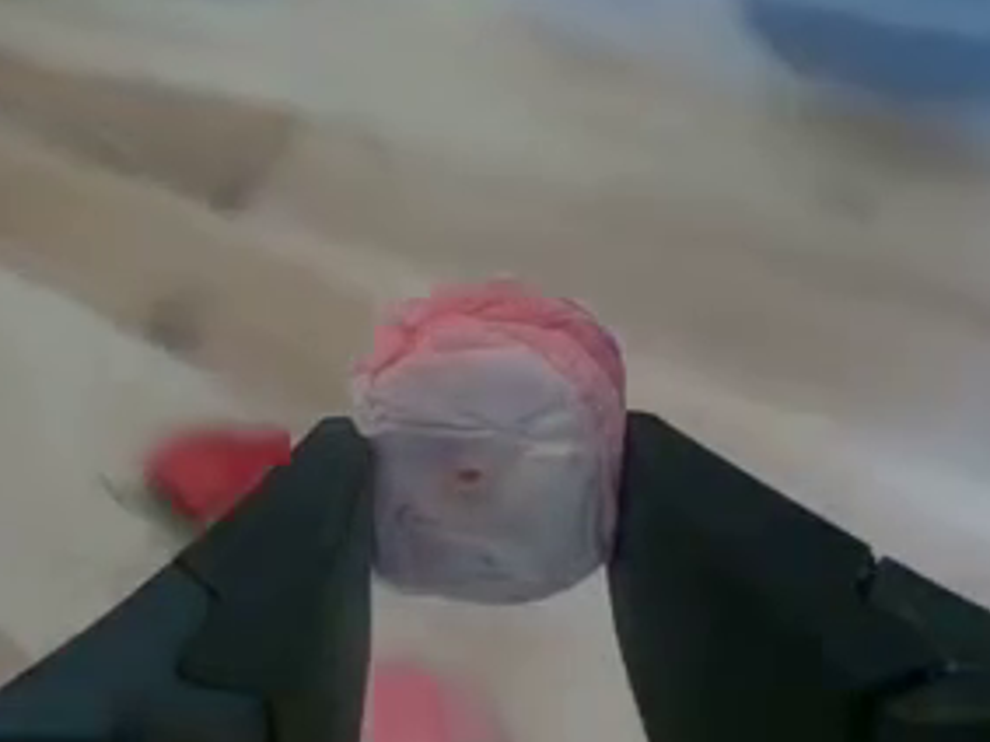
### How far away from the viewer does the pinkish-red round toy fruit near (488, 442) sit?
roughly 10.0 cm

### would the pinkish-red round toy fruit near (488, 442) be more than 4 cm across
no

